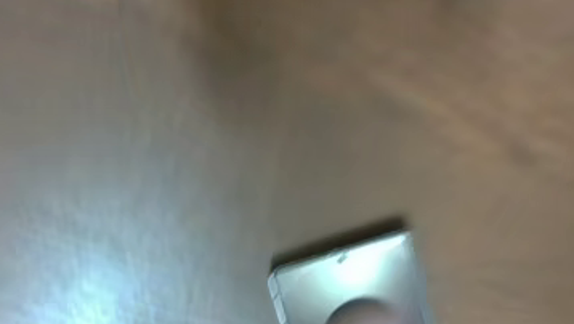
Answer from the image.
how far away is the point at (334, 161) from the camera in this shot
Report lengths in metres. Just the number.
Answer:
0.276
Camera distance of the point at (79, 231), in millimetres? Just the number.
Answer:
261
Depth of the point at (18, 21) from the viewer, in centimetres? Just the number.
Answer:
25.0
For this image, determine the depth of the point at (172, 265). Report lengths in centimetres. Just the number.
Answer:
26.8
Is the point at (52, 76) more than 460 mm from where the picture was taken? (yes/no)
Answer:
No.
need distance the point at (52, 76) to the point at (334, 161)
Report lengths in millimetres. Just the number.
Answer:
142
